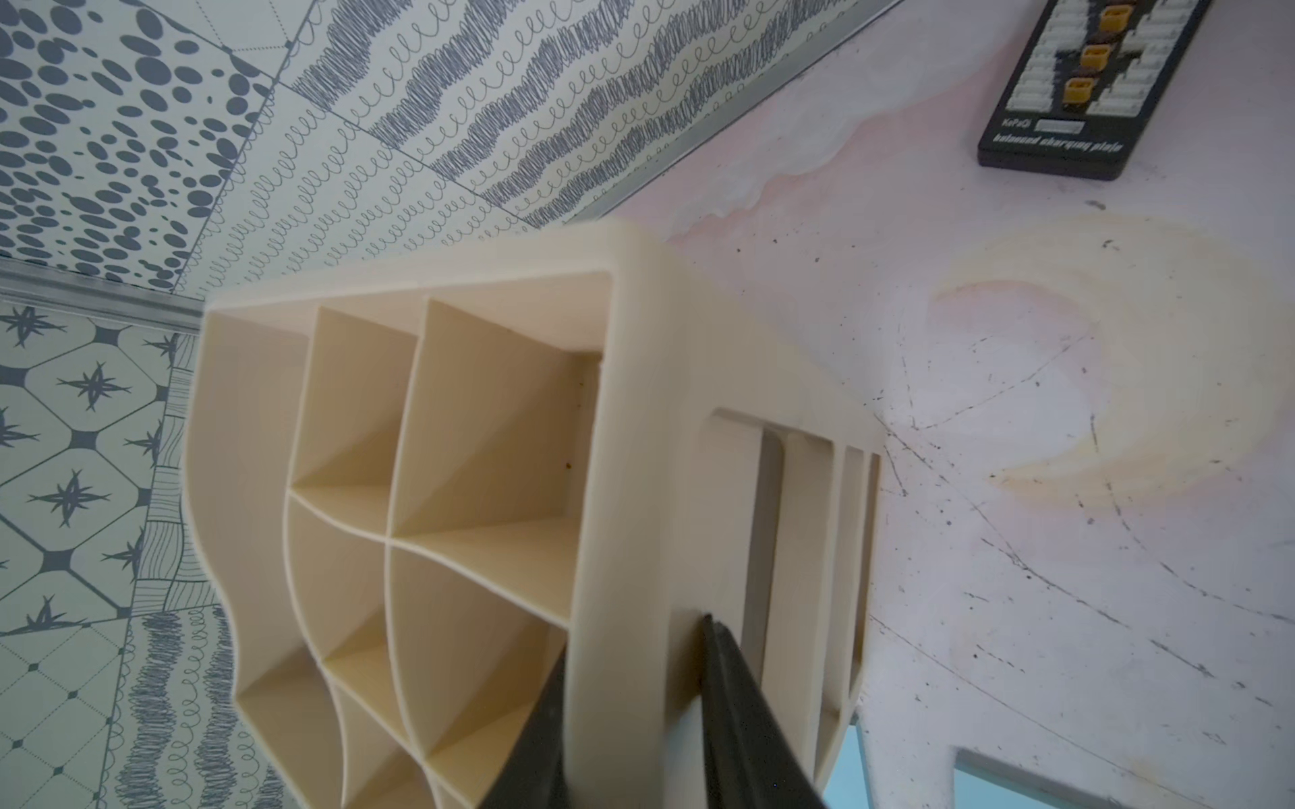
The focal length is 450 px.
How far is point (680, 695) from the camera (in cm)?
7.5
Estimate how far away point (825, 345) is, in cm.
32.5
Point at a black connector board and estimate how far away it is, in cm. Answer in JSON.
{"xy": [1103, 52], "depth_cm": 23.9}
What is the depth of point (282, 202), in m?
0.452
